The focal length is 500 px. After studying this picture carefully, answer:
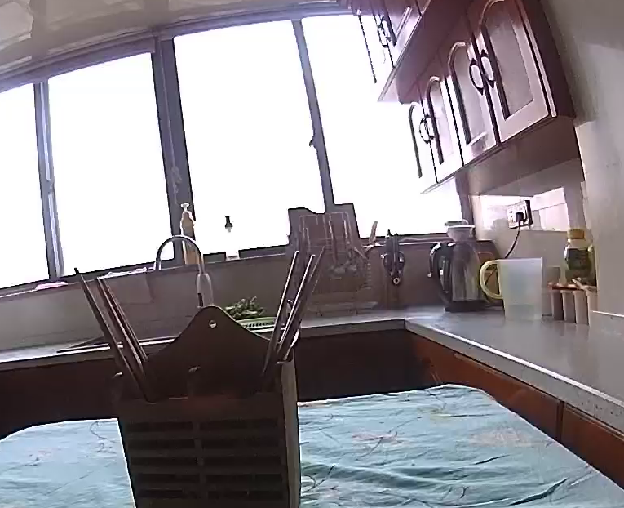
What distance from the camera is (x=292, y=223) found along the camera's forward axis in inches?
77.77

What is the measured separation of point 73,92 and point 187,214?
3.143ft

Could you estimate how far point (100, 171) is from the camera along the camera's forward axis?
2225mm

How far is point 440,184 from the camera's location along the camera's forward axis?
6.201ft

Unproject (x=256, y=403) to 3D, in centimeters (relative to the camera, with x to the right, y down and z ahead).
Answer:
(-4.1, 11.3, 36.9)

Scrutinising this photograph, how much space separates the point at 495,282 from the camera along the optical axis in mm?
1317

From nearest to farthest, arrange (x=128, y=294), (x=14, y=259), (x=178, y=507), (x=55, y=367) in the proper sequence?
1. (x=178, y=507)
2. (x=55, y=367)
3. (x=128, y=294)
4. (x=14, y=259)

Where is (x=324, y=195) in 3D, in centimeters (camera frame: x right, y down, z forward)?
(6.0, -26.2, 225.1)

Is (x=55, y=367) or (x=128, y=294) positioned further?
(x=128, y=294)

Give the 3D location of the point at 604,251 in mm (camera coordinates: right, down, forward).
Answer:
(614, -45, 927)

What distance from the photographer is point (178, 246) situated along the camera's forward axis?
6.830ft

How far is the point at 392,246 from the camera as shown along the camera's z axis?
1878 mm

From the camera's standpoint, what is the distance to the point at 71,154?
2.22 meters

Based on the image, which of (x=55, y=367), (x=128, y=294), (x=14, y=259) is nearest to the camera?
(x=55, y=367)

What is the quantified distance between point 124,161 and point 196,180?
363 mm

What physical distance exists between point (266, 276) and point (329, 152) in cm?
67.5

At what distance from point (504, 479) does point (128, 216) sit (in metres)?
2.11

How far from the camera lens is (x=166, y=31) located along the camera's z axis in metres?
2.24

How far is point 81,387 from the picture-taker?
143.3 centimetres

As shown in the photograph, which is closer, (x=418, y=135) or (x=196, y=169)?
(x=418, y=135)

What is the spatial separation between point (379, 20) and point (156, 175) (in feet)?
3.96

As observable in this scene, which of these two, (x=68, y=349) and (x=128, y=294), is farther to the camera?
(x=128, y=294)

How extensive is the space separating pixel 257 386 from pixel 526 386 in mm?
478
